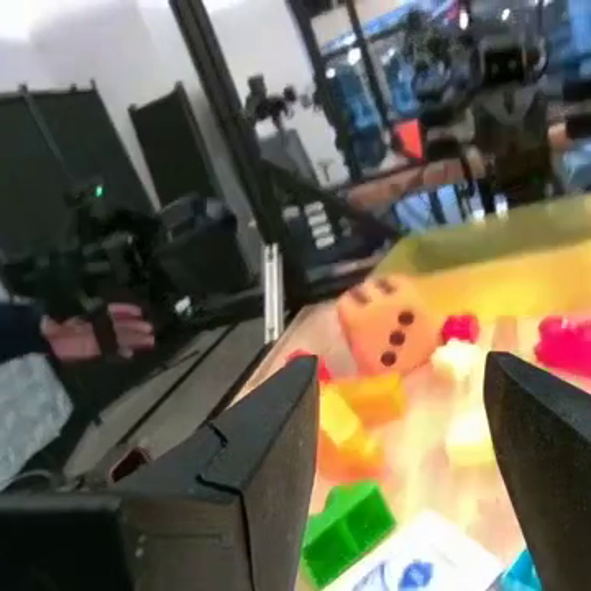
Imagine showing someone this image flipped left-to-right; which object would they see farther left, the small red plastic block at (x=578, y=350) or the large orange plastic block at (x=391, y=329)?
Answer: the small red plastic block
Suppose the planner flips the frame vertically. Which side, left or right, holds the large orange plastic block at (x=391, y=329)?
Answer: right
